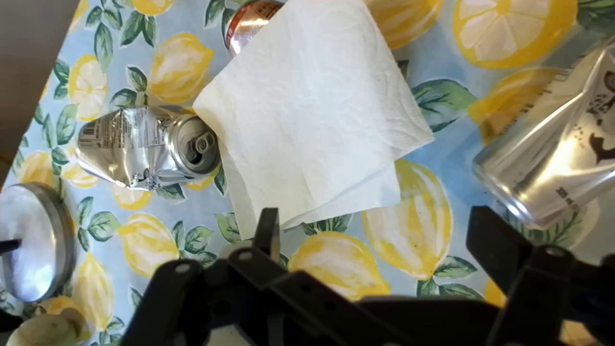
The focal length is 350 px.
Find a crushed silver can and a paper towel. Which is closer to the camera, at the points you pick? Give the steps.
Crushed silver can: pixel (148, 145), depth ~ 33.8 cm
Paper towel: pixel (310, 112), depth ~ 24.6 cm
Depths: 24.6 < 33.8
Closer to the camera: paper towel
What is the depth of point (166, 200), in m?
0.377
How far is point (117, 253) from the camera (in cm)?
41.4
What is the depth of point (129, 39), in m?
0.391
